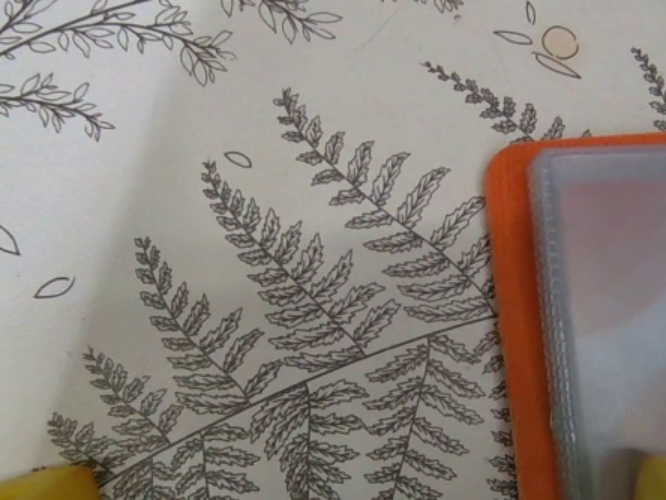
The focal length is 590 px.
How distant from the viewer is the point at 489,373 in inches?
4.06

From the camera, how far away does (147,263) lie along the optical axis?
10.4cm

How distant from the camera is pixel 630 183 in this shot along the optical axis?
106 mm

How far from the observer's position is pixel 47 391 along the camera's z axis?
0.324 feet

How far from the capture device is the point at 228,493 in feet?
0.317

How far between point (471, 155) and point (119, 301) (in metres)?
0.069

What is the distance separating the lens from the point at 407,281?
0.346 ft

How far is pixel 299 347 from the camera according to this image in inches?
4.02

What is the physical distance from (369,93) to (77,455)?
82 mm

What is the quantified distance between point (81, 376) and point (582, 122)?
0.341 feet

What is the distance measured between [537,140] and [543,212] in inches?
0.65

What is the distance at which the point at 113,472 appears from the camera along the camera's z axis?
96 millimetres

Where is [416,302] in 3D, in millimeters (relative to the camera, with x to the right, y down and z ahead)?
(15, 10, 105)

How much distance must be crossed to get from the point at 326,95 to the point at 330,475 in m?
0.069

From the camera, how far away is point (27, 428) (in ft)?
0.319

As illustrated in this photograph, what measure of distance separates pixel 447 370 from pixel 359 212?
0.107ft

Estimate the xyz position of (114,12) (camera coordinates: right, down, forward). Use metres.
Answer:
(-0.041, -0.045, 0.113)

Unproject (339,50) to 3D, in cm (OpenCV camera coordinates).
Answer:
(0.1, -3.8, 11.4)
